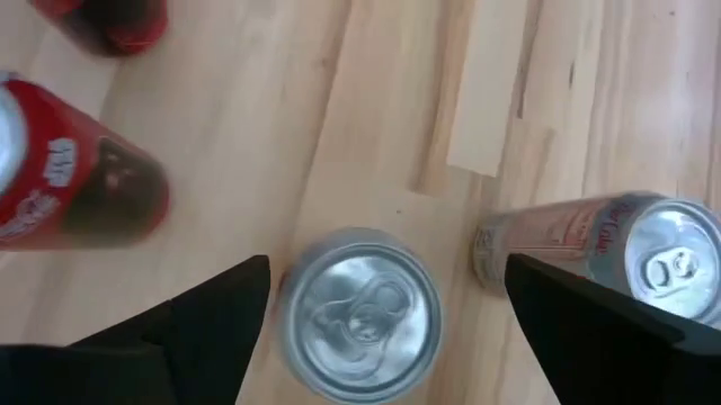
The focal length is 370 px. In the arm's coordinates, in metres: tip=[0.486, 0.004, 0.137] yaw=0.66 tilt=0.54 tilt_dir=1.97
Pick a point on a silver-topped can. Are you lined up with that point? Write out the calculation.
Silver-topped can: at (361, 315)
Going straight down, the gripper lands at: (380, 266)
Gap right in the image ≈ -0.006 m
Gap up in the image ≈ -0.016 m
Image right, in the arm's axes = (cos(yaw), sin(yaw)) = (cos(0.66), sin(0.66)) = (0.790, 0.613)
Image up, in the arm's axes = (-sin(yaw), cos(yaw)) = (-0.613, 0.790)
Move = gap right × image right + gap up × image up = -0.006 × (0.790, 0.613) + (-0.016) × (-0.613, 0.790) = (0.005, -0.016) m
Goal = tip + move = (0.486, 0.004) + (0.005, -0.016) = (0.491, -0.012) m
Length of the move = √(0.005² + (-0.016)²) = 0.017 m
Lined up (within 0.02 m)? 0.017 < 0.02, so yes
